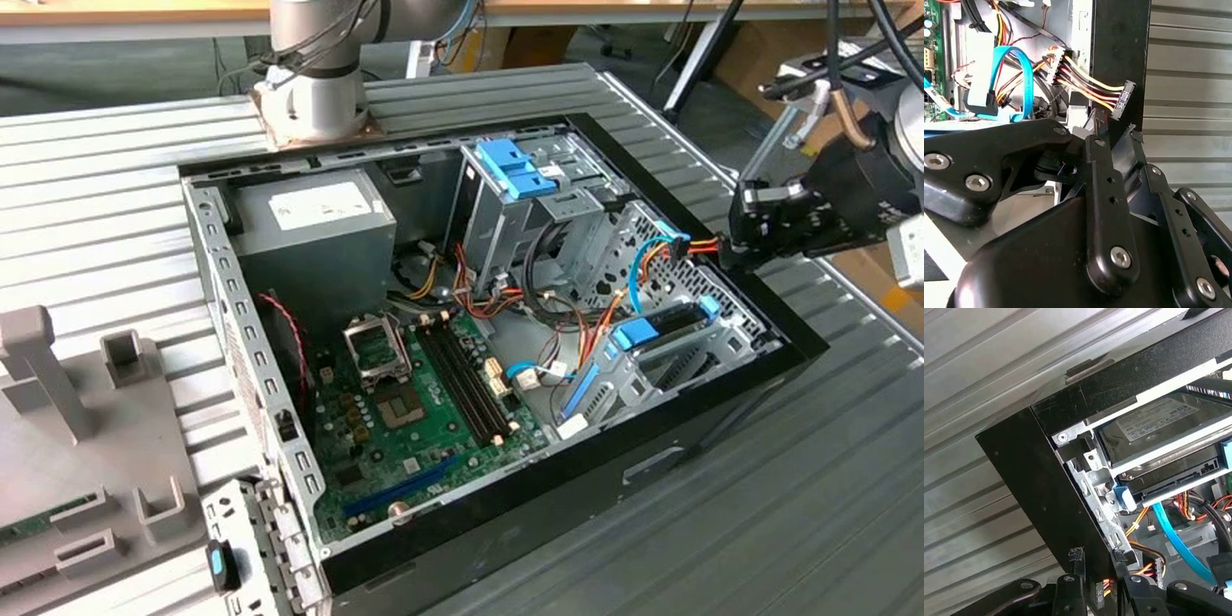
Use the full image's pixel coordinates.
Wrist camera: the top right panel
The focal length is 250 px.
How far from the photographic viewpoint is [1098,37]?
0.155 metres

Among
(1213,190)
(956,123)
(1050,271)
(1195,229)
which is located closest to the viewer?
(1050,271)

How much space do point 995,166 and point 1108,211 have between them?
0.037 m

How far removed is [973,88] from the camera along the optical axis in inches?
4.70

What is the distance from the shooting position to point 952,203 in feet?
0.217

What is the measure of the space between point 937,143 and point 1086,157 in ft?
0.177

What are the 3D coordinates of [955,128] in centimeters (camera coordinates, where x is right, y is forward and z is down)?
(-8.6, 18.4, -1.8)

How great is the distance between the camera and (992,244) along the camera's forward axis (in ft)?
0.202

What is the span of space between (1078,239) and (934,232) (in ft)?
0.123

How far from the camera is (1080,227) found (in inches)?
2.99

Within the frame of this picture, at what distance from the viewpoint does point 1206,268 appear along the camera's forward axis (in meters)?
0.074

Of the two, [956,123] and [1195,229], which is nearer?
[1195,229]

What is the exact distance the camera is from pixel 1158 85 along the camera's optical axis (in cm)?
33.9

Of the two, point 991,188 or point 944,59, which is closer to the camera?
point 991,188

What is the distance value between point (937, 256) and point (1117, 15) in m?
0.153

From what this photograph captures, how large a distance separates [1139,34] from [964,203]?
0.467 ft

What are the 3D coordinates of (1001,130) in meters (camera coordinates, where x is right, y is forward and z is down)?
(-0.028, 0.094, -0.009)

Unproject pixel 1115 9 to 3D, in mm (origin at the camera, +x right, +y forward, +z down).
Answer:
(23, 153, -88)

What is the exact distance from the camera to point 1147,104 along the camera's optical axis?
343 millimetres

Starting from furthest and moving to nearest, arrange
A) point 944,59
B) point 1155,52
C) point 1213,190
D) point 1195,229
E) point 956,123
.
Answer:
point 1213,190
point 1155,52
point 944,59
point 956,123
point 1195,229

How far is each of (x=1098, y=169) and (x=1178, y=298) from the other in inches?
1.90

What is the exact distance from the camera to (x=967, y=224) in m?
0.069

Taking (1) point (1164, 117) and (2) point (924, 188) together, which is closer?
(2) point (924, 188)
